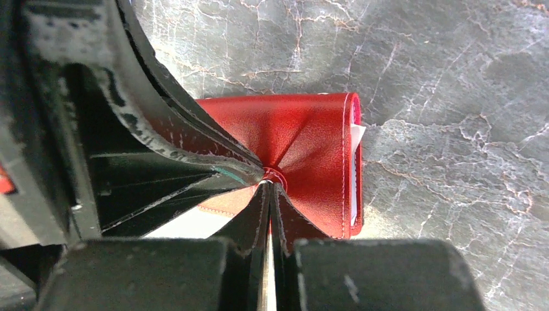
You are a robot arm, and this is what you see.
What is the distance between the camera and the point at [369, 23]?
0.122 m.
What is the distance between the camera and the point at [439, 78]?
0.116 m.
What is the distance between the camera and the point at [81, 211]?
0.073 m.
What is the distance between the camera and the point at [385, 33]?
0.120 m.
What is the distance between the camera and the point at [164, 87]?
0.085 m.
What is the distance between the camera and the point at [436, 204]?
0.131 m.
